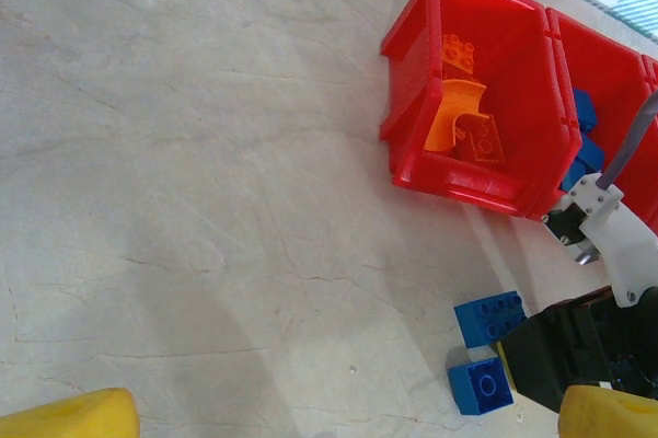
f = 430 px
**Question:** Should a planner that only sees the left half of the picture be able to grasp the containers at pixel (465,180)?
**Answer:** No

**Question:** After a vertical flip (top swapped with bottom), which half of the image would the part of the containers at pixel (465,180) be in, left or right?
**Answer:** Right

